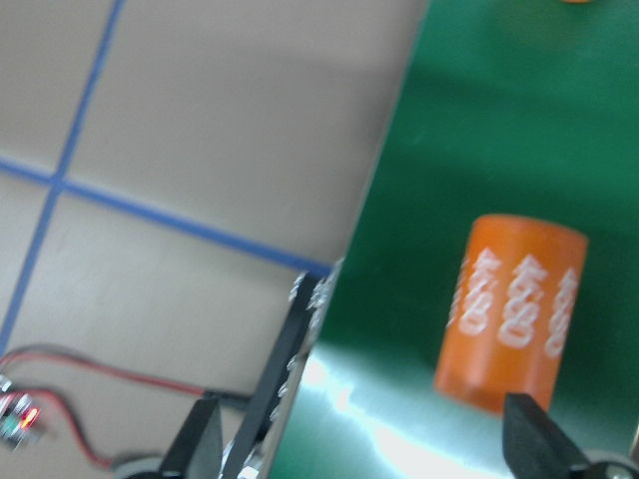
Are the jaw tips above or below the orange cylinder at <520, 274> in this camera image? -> below
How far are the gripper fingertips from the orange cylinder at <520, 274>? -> 8.6 centimetres
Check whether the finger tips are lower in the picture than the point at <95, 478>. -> no
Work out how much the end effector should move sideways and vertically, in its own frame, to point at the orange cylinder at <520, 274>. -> right by 6.8 centimetres; up by 4.0 centimetres
